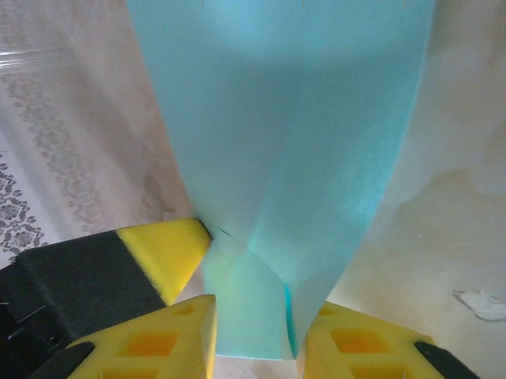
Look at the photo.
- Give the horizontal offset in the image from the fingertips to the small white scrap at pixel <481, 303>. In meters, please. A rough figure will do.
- Right 0.05 meters.
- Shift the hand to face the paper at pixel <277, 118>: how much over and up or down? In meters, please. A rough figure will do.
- Right 0.01 meters, then up 0.05 meters.
